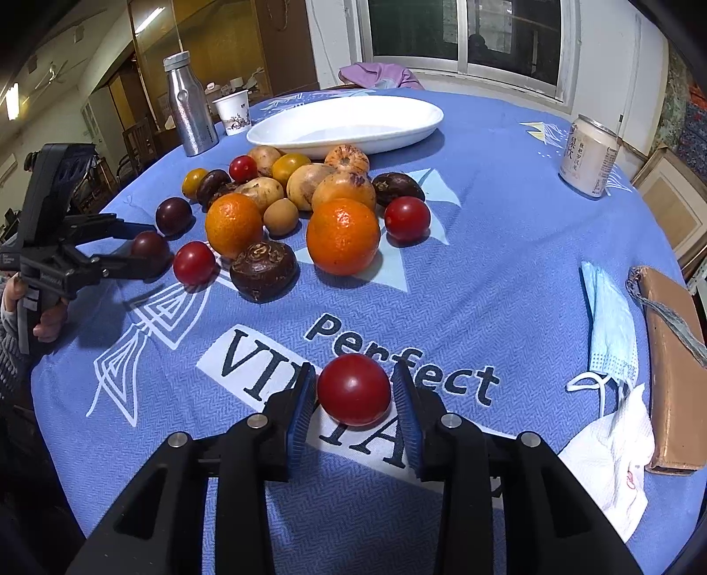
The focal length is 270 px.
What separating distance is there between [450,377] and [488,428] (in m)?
0.031

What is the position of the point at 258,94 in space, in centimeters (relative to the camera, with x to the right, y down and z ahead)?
(-50.0, -107.3, 104.2)

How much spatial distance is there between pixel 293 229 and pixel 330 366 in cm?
13.1

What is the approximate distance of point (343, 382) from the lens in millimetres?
103

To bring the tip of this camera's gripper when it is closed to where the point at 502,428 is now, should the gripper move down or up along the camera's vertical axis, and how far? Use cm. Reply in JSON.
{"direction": "down", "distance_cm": 2.3}

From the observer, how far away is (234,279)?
0.510 feet

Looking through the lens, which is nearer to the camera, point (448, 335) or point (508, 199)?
point (448, 335)

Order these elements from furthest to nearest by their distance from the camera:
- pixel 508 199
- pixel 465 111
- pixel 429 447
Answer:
1. pixel 465 111
2. pixel 508 199
3. pixel 429 447

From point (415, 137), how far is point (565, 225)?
6.79 inches

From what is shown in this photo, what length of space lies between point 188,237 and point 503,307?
267 millimetres

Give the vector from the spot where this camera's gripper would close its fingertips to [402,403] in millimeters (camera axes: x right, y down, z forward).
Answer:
(17, 1, -34)

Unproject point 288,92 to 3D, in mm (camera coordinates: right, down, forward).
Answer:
(-341, -1065, 1053)

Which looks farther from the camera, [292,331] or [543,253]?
[543,253]

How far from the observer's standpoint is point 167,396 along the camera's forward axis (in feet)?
0.397

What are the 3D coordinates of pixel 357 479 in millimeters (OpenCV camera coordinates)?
(1, 73, 95)

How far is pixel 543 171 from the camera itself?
0.249 metres

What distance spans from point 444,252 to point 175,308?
19.4cm

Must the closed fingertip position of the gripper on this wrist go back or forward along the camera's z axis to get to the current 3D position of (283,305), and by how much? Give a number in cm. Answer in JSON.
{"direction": "forward", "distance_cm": 3.0}

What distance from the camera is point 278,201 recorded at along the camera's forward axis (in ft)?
0.629

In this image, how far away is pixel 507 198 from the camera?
0.690 ft

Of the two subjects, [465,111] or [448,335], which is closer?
[448,335]

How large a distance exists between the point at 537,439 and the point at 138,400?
19.7 centimetres

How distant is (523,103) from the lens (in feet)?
2.842

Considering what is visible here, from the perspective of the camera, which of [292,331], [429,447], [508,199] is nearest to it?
[429,447]

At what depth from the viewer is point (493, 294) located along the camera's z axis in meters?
0.148

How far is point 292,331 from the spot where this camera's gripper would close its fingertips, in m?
0.042

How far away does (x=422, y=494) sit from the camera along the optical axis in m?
0.090
